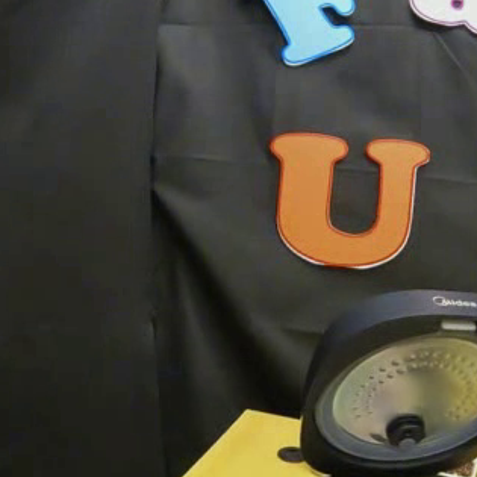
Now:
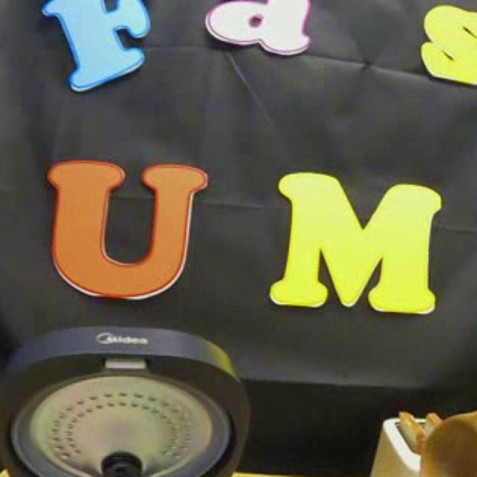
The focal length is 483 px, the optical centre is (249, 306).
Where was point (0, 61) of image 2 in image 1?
[207, 35]
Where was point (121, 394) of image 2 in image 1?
[437, 356]
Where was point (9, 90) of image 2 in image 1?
[220, 63]
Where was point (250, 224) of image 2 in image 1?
[469, 200]
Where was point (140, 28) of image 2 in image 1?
[345, 6]
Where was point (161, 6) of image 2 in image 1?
out of view
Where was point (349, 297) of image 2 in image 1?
out of view
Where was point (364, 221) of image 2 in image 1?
out of view
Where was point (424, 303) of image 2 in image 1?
out of view
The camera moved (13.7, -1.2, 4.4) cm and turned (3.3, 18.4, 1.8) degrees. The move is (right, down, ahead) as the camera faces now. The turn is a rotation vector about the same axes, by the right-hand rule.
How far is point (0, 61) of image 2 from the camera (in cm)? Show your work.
Same point in image 1: (207, 35)
Lens distortion: too large to triangulate
Depth by eye ≈ 82.8 cm
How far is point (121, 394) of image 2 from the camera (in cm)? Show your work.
Same point in image 1: (437, 356)
Lens distortion: too large to triangulate
Depth by eye ≈ 38.3 cm
